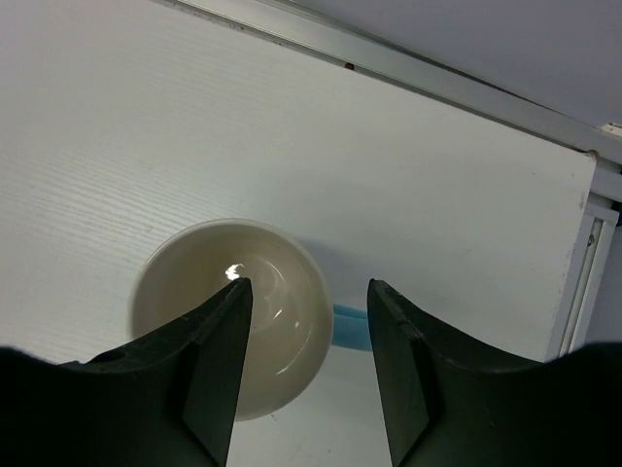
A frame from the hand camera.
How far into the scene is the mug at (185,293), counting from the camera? 18.0cm
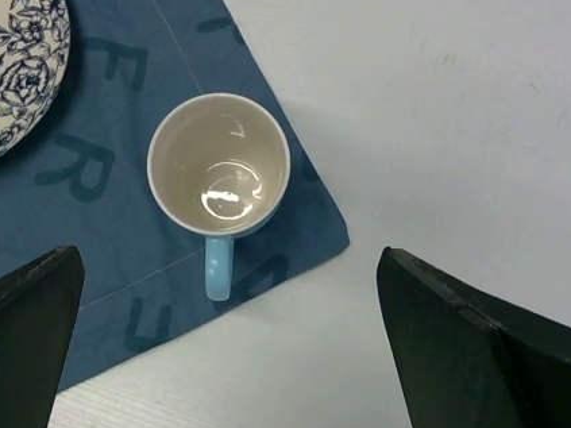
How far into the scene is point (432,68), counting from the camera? 41.8cm
